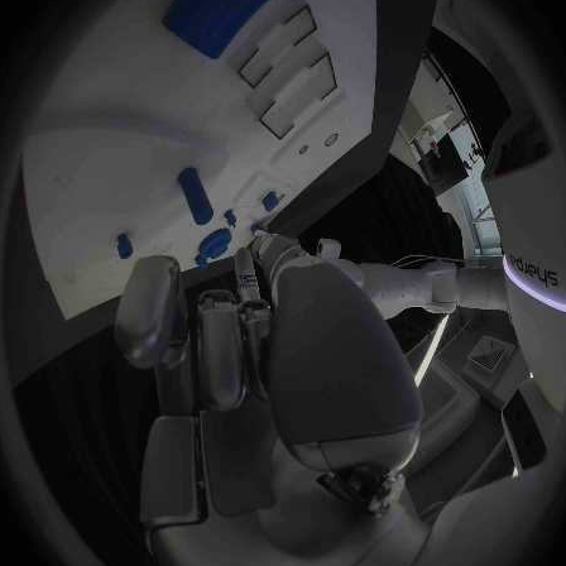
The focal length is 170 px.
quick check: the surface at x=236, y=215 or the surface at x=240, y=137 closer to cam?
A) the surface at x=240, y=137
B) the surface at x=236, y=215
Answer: A
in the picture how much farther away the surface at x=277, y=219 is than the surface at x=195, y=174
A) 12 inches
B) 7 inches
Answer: A
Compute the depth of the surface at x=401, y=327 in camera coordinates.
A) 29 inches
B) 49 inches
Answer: B
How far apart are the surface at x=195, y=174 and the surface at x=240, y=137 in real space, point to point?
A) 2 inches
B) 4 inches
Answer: A
